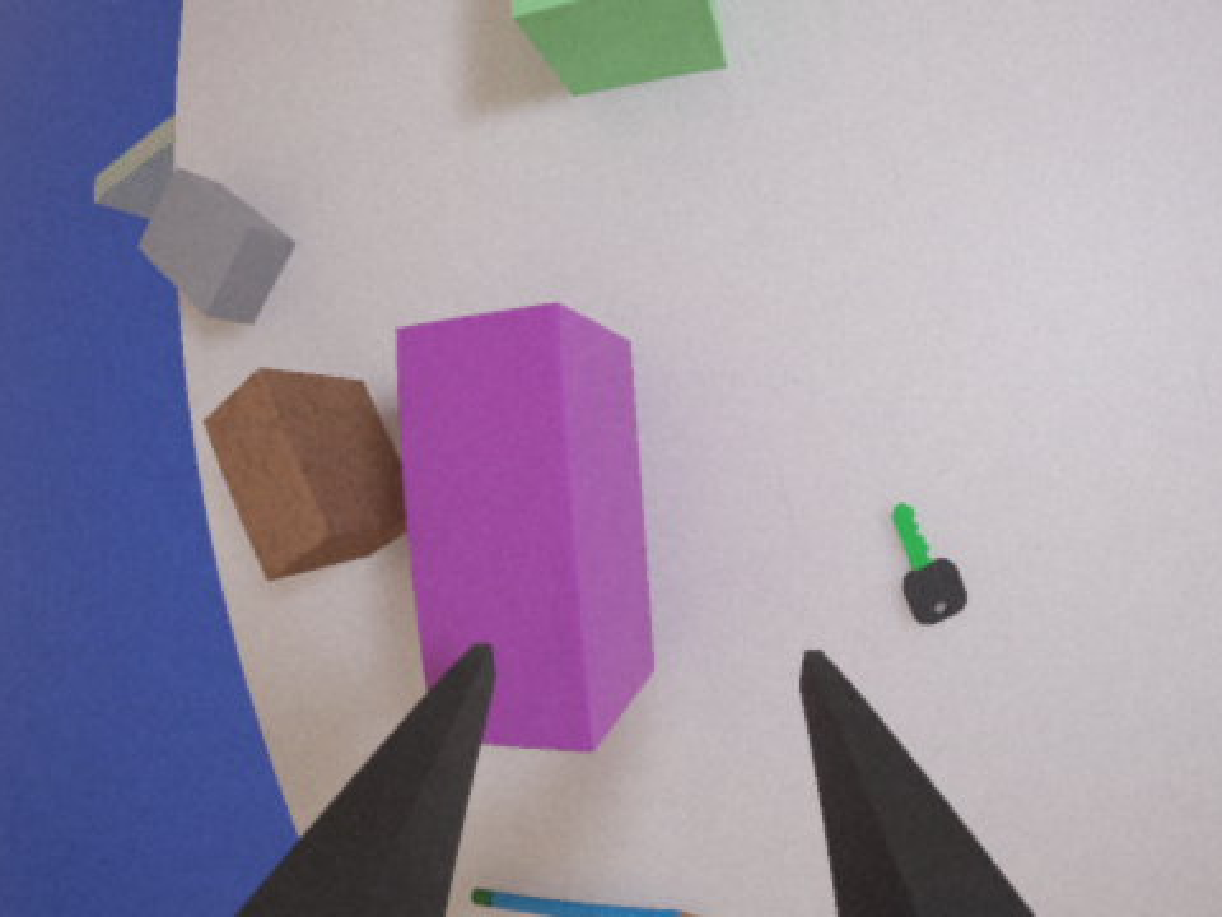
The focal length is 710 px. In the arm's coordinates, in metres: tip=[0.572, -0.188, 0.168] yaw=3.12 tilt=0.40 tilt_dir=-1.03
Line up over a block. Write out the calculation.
Block: at (528, 515)
Spot straight below the gripper: (715, 577)
Error right in the picture ≈ -0.036 m
Error up in the picture ≈ 0.025 m
Picture right, in the arm's axes = (cos(yaw), sin(yaw)) = (cos(3.12), sin(3.12)) = (-1.000, 0.022)
Picture up, in the arm's axes = (-sin(yaw), cos(yaw)) = (-0.022, -1.000)
Move = error right × picture right + error up × picture up = -0.036 × (-1.000, 0.022) + 0.025 × (-0.022, -1.000) = (0.035, -0.026) m
New position = tip + move = (0.572, -0.188) + (0.035, -0.026) = (0.607, -0.214) m
Length of the move = √(0.035² + (-0.026)²) = 0.044 m
Lined up to begin with (within 0.02 m)? 0.044 ≥ 0.02, so no
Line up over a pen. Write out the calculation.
Pen: at (563, 905)
Spot straight below the gripper: (715, 577)
Error right in the picture ≈ -0.053 m
Error up in the picture ≈ -0.138 m
Picture right, in the arm's axes = (cos(yaw), sin(yaw)) = (cos(3.12), sin(3.12)) = (-1.000, 0.022)
Picture up, in the arm's axes = (-sin(yaw), cos(yaw)) = (-0.022, -1.000)
Move = error right × picture right + error up × picture up = -0.053 × (-1.000, 0.022) + (-0.138) × (-0.022, -1.000) = (0.056, 0.137) m
New position = tip + move = (0.572, -0.188) + (0.056, 0.137) = (0.628, -0.051) m
Length of the move = √(0.056² + 0.137²) = 0.148 m
Lined up to begin with (within 0.02 m)? 0.148 ≥ 0.02, so no
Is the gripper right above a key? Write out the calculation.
Key: at (927, 574)
Spot straight below the gripper: (715, 577)
Error right in the picture ≈ 0.069 m
Error up in the picture ≈ 0.003 m
Picture right, in the arm's axes = (cos(yaw), sin(yaw)) = (cos(3.12), sin(3.12)) = (-1.000, 0.022)
Picture up, in the arm's axes = (-sin(yaw), cos(yaw)) = (-0.022, -1.000)
Move = error right × picture right + error up × picture up = 0.069 × (-1.000, 0.022) + 0.003 × (-0.022, -1.000) = (-0.069, -0.001) m
New position = tip + move = (0.572, -0.188) + (-0.069, -0.001) = (0.503, -0.189) m
Length of the move = √((-0.069)² + (-0.001)²) = 0.069 m
Lined up (within 0.02 m)? 0.069 ≥ 0.02, so no
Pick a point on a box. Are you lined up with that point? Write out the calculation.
Box: at (309, 469)
Spot straight below the gripper: (715, 577)
Error right in the picture ≈ -0.118 m
Error up in the picture ≈ 0.033 m
Picture right, in the arm's axes = (cos(yaw), sin(yaw)) = (cos(3.12), sin(3.12)) = (-1.000, 0.022)
Picture up, in the arm's axes = (-sin(yaw), cos(yaw)) = (-0.022, -1.000)
Move = error right × picture right + error up × picture up = -0.118 × (-1.000, 0.022) + 0.033 × (-0.022, -1.000) = (0.117, -0.036) m
New position = tip + move = (0.572, -0.188) + (0.117, -0.036) = (0.689, -0.224) m
Length of the move = √(0.117² + (-0.036)²) = 0.122 m
Lined up (within 0.02 m)? 0.122 ≥ 0.02, so no
